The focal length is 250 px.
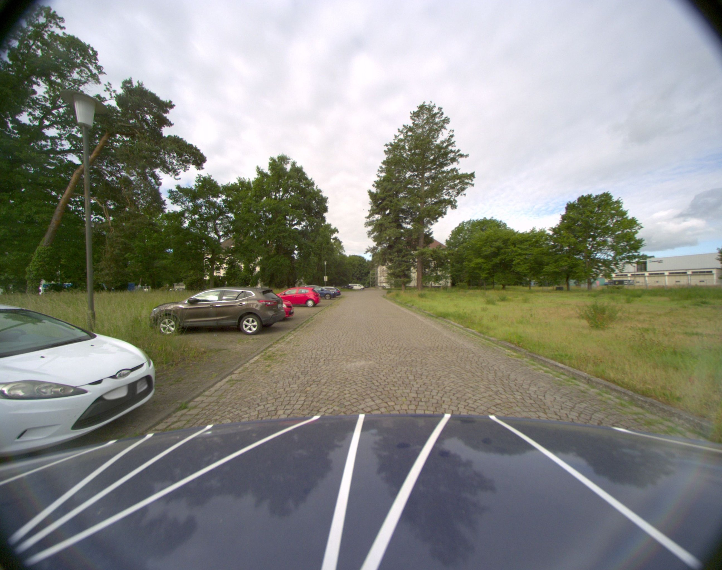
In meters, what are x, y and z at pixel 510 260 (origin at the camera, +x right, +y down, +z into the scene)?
(23.82, -4.37, 40.87)

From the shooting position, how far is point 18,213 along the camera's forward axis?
2003cm

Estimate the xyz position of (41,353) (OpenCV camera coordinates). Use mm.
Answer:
(-3972, 812, 3139)

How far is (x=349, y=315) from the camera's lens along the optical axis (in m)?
13.8

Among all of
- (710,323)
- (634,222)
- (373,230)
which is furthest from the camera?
(373,230)

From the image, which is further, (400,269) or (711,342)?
(400,269)

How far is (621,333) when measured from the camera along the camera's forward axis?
319 inches

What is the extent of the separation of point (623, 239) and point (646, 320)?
21.8 m

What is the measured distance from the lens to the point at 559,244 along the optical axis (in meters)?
31.2

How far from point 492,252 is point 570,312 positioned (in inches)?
1487

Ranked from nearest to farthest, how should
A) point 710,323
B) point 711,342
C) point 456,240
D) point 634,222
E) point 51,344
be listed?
point 51,344, point 711,342, point 710,323, point 634,222, point 456,240

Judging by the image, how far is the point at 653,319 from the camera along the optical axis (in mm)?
9995

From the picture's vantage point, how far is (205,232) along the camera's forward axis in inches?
1252

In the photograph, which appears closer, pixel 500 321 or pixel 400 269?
pixel 500 321

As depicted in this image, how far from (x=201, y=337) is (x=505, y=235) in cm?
4606

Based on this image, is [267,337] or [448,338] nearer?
[448,338]

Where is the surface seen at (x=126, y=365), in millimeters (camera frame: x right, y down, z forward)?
(-3028, 1001, 3250)

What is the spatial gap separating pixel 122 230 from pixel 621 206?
4984cm

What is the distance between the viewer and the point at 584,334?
26.2 ft

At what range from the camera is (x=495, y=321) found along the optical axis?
408 inches

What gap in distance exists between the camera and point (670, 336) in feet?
24.5

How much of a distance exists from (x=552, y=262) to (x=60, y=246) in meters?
51.5

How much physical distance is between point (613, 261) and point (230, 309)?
35.0 metres
